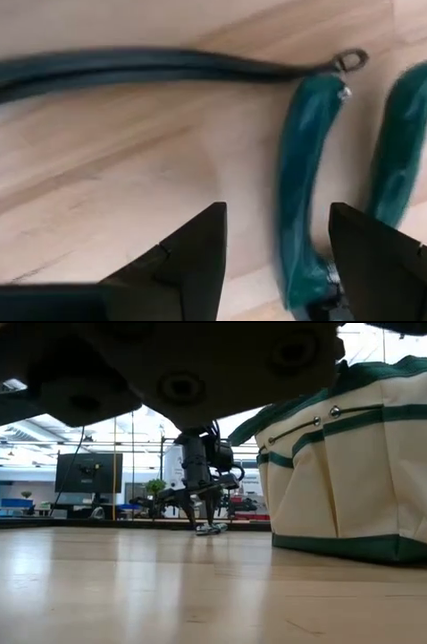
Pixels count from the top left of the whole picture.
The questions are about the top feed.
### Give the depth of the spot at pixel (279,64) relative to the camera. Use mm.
About 93 mm.

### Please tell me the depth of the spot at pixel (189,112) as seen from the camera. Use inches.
About 3.8 in.

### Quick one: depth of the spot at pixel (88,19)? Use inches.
About 3.2 in.

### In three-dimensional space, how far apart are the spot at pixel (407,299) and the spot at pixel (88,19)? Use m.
About 0.091 m.

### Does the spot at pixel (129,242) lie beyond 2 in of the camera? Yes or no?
Yes.

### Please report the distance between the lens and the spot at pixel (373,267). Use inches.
About 2.8 in.

